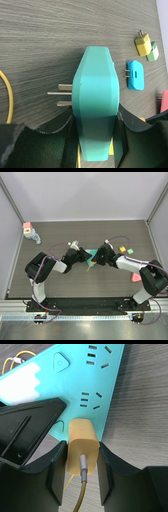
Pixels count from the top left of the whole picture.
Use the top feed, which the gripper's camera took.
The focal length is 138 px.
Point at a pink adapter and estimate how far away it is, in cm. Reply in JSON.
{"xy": [167, 99], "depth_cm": 40.4}
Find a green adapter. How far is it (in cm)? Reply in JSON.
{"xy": [153, 52], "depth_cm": 37.7}
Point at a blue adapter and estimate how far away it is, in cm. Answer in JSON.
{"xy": [136, 75], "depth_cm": 29.9}
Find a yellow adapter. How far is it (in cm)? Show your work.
Location: (143, 44)
Edge pixels: (139, 31), (147, 54)
Size in pixels = sqrt((147 - 139)^2 + (54 - 31)^2) = 24 px
True size ≈ 6.1 cm
Distance from the camera = focal length * true size / size in pixels = 138 * 6.1 / 24 = 35.1 cm
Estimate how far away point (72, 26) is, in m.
0.191
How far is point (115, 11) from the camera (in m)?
0.283
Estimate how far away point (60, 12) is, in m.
0.178
